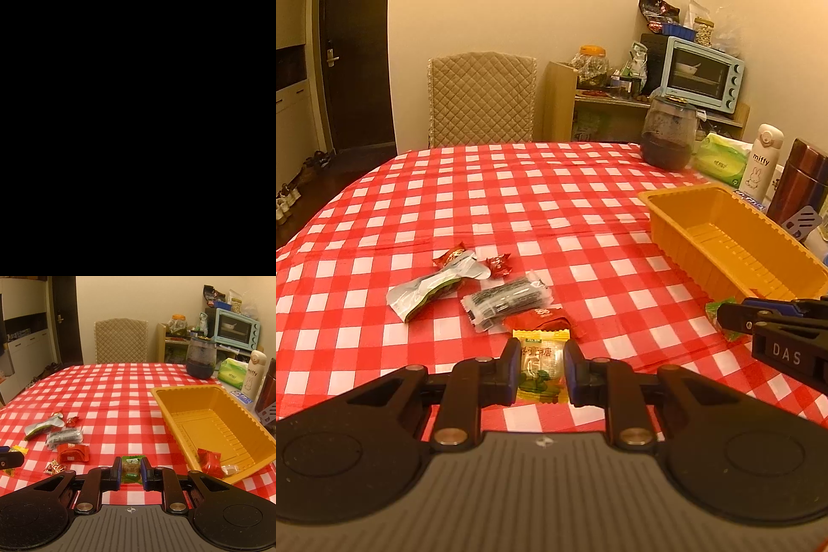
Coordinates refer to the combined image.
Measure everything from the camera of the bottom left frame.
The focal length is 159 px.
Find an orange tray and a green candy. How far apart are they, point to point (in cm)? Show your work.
Orange tray: at (259, 424), depth: about 26.2 cm
Green candy: at (132, 470), depth: about 12.5 cm
Difference in the image plane: about 27.9 cm
Depth difference = 26.2 - 12.5 = 13.7 cm
Straight-line distance = sqrt(difference in the image plane^2 + depth difference^2) = sqrt(27.9^2 + 13.7^2) = 31.1 cm
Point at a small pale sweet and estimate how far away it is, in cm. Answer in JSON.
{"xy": [229, 469], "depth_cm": 24.5}
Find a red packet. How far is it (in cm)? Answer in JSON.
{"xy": [209, 462], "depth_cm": 24.2}
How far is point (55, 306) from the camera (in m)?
2.256
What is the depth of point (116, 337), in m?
1.118
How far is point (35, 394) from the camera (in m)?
0.515
